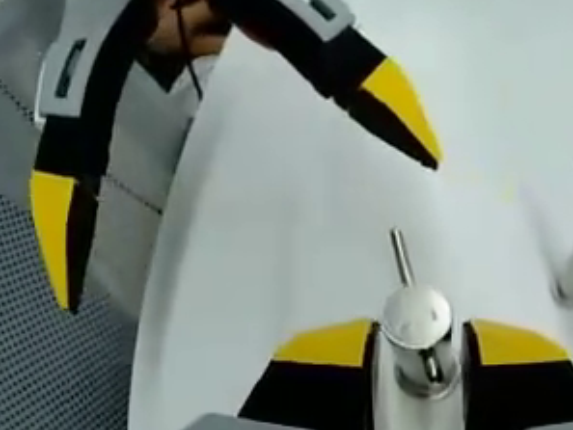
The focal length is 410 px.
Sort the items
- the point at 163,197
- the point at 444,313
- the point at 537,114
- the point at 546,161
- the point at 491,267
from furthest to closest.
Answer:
the point at 163,197 → the point at 537,114 → the point at 546,161 → the point at 491,267 → the point at 444,313

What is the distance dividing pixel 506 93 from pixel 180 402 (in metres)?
0.258

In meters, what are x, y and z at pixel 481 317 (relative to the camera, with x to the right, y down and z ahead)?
(0.078, 0.045, 0.154)

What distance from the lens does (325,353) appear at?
0.098 m

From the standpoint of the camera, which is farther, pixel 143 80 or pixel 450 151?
pixel 143 80

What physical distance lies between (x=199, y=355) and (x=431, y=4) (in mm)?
342

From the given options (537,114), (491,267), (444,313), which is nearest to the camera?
(444,313)

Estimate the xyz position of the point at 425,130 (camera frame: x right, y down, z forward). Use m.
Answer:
(0.055, -0.034, 0.155)

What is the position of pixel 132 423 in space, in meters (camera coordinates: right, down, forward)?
(-0.081, 0.101, 0.173)

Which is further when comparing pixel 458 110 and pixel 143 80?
pixel 143 80

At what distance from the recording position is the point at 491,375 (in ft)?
0.261

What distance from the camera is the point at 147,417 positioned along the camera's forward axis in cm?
17.3

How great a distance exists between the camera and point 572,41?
0.241 m

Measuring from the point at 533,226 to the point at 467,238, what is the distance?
3.3 cm

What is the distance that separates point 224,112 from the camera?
0.301 metres

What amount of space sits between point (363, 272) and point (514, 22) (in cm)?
25.6

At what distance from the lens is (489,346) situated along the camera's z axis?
0.298 feet

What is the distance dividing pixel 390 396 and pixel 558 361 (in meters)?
0.085

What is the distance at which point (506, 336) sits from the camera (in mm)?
92

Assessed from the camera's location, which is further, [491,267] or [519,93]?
[519,93]

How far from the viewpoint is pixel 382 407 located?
14.7 centimetres

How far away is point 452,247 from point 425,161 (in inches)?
1.84

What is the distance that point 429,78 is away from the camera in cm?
25.9
